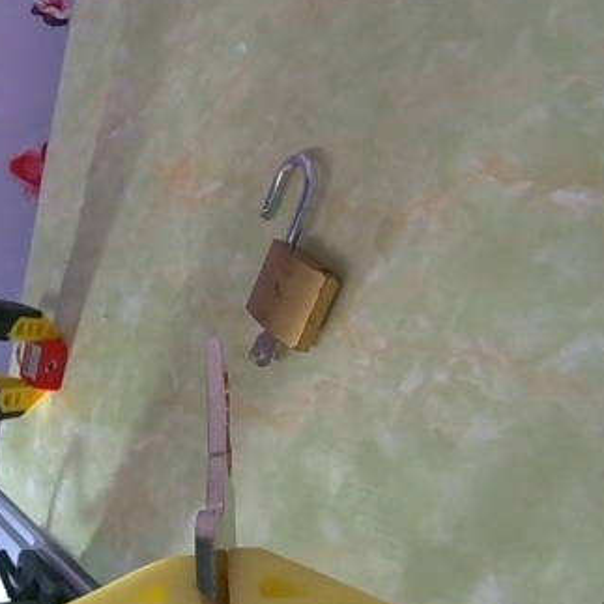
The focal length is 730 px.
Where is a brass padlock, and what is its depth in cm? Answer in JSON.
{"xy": [292, 298], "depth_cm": 34.4}
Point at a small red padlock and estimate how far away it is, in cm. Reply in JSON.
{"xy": [42, 359], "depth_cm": 58.2}
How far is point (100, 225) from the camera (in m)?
0.573
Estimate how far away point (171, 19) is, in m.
0.524
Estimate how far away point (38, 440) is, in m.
0.610
